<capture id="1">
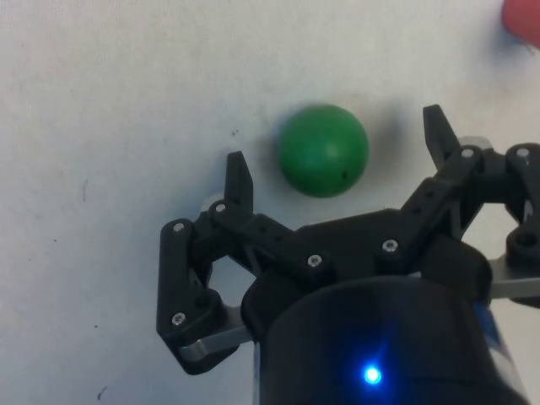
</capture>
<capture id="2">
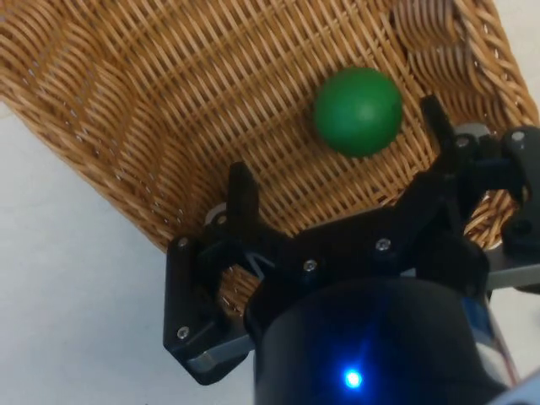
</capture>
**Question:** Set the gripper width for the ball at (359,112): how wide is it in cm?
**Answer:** 4.4 cm.

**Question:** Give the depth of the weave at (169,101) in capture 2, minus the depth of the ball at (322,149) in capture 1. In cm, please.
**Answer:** 5.0 cm.

